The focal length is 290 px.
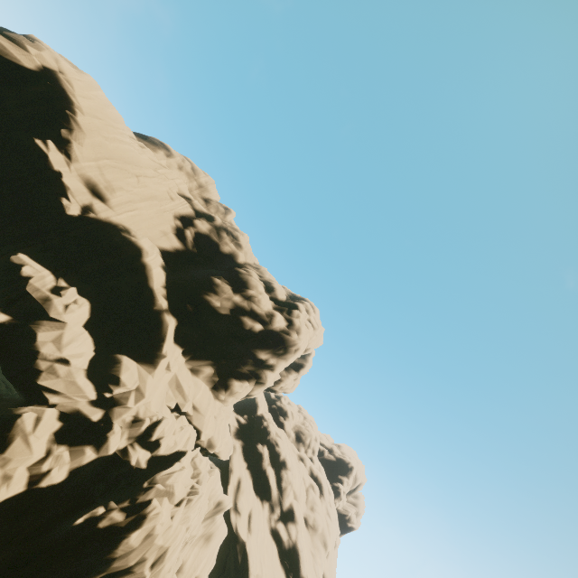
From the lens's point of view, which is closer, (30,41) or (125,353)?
(125,353)

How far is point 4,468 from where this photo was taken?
476 inches

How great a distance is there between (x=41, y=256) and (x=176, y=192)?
56.2 feet

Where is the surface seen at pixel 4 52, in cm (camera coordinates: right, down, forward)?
(-1850, -1539, 1883)

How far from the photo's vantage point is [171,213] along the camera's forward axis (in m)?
29.7

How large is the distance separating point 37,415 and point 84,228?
12379 millimetres

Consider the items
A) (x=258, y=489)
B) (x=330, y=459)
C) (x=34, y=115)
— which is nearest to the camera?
(x=34, y=115)

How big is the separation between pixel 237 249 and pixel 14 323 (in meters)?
21.3

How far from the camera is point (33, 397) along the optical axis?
1391cm

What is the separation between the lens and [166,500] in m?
15.3

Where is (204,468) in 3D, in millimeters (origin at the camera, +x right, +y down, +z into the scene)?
(-5396, 11456, 18469)

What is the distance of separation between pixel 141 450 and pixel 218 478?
7.44 meters

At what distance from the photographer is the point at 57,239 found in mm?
19281

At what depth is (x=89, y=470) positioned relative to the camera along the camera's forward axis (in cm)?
1456

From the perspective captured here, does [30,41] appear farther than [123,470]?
Yes

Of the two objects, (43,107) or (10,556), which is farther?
(43,107)

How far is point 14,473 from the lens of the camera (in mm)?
12258

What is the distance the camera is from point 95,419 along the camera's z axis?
48.4ft

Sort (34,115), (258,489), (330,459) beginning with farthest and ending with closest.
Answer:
(330,459), (258,489), (34,115)

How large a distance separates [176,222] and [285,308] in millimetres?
14404

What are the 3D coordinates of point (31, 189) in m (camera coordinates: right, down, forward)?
(-17.01, -6.58, 19.06)

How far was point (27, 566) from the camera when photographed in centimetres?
1234

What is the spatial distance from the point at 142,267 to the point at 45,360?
27.4 ft
